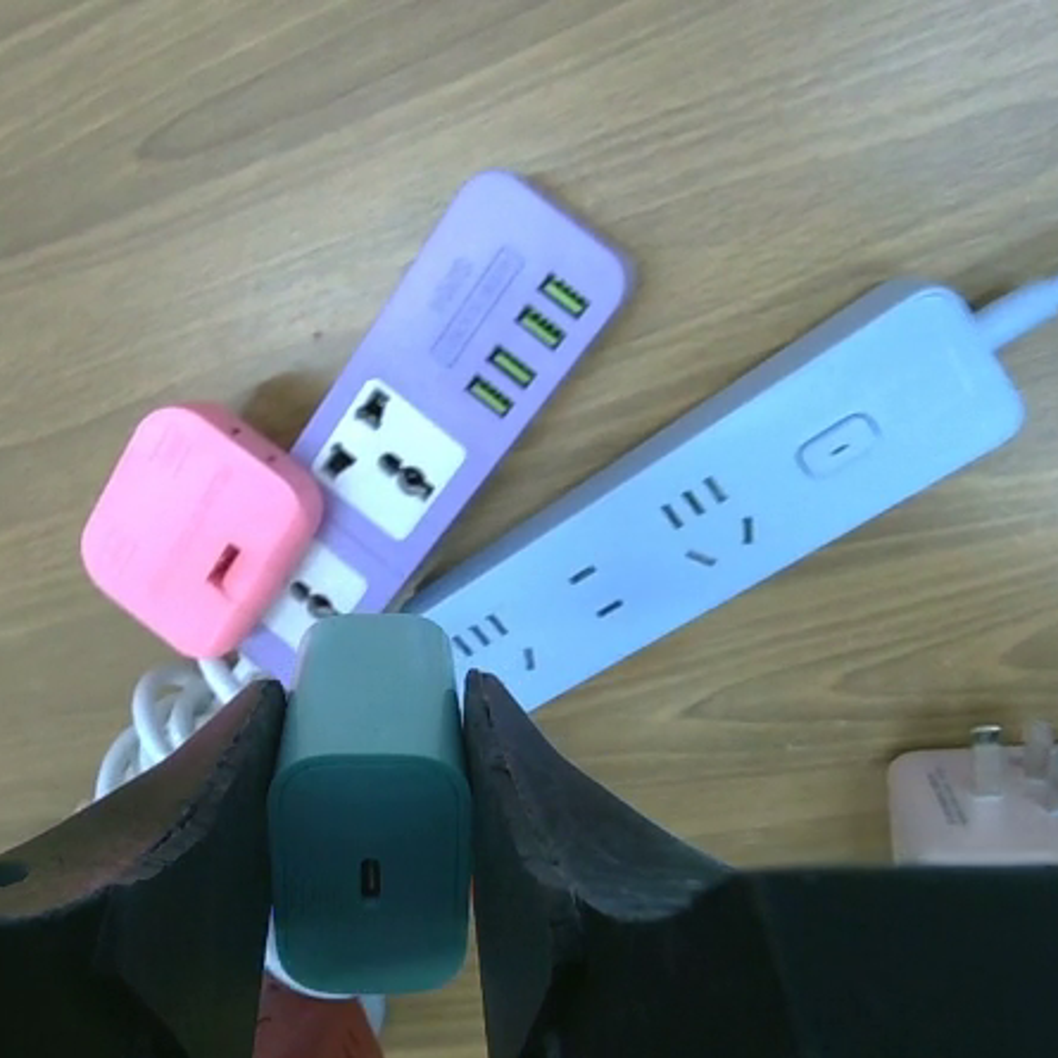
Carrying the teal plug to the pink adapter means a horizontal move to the left in the frame.
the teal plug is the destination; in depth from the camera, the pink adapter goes closer
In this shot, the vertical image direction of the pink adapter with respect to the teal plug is up.
